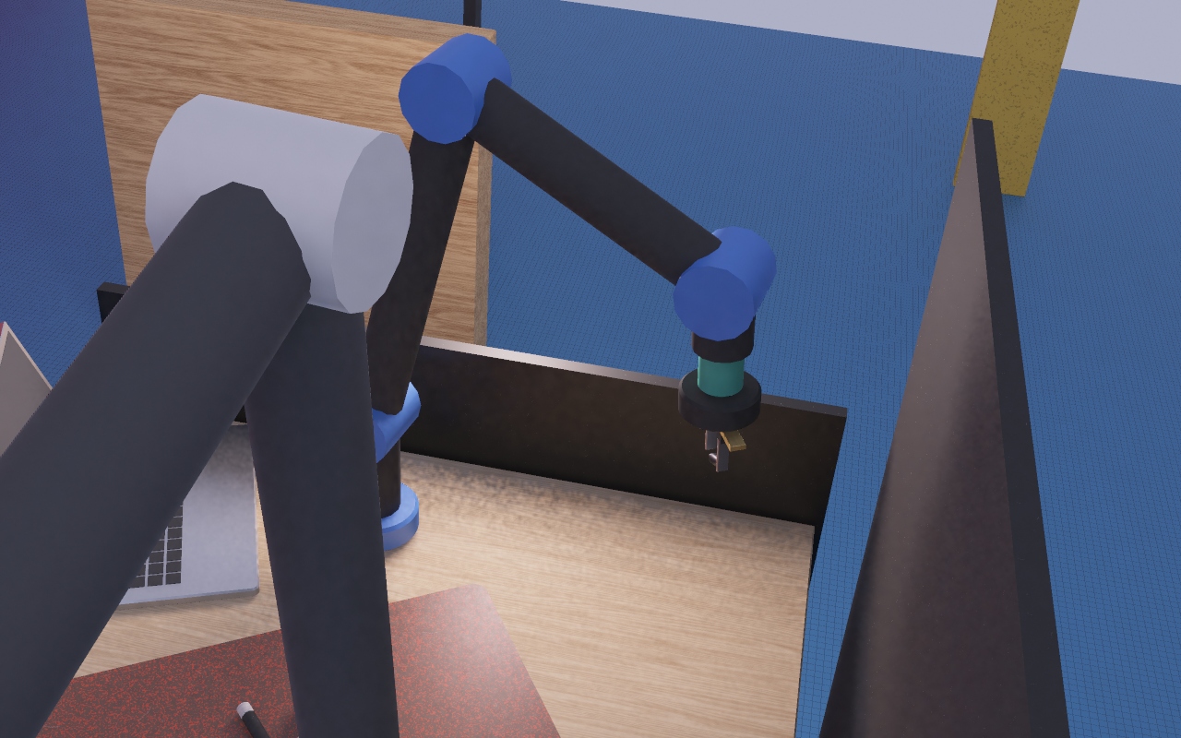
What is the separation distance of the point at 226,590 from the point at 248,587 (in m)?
0.024

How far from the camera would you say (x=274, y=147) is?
2.326ft

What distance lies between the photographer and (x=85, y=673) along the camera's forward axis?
1.382m

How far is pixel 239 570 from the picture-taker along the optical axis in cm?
150.4

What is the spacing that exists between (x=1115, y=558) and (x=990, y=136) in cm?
183.5

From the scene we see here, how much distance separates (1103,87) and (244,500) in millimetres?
4426

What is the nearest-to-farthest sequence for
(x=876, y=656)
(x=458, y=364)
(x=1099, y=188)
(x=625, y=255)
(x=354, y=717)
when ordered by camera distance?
1. (x=354, y=717)
2. (x=876, y=656)
3. (x=458, y=364)
4. (x=625, y=255)
5. (x=1099, y=188)

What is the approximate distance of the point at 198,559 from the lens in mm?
1514

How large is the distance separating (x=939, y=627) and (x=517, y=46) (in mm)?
4305

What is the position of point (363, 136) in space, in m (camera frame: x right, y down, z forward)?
(-0.121, -0.123, 0.716)

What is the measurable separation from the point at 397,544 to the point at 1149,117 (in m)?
4.196

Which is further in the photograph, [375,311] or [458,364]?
[458,364]

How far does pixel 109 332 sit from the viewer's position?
2.085ft

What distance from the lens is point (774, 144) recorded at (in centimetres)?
449.4

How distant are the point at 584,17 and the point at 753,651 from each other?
4258mm

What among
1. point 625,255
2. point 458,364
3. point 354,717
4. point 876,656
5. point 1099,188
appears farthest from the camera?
point 1099,188

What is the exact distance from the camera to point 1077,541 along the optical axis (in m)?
2.913

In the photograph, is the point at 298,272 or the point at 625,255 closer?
the point at 298,272

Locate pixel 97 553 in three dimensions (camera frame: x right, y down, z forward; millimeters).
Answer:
(-209, 78, 570)

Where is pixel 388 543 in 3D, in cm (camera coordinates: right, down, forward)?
(-23.3, 20.2, 155.5)

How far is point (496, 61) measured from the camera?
1252 mm

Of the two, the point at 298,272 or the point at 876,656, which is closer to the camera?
the point at 298,272

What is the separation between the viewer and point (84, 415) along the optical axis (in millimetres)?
596
